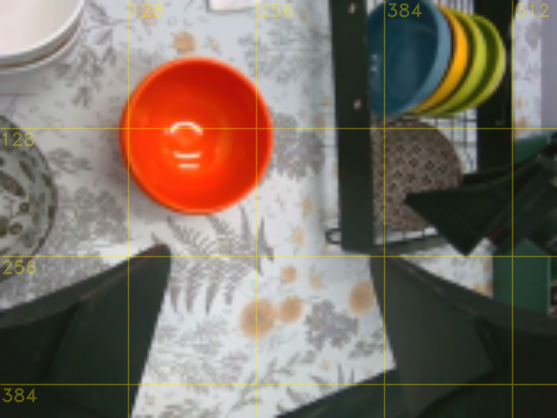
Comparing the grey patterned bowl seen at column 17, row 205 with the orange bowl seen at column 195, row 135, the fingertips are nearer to the orange bowl.
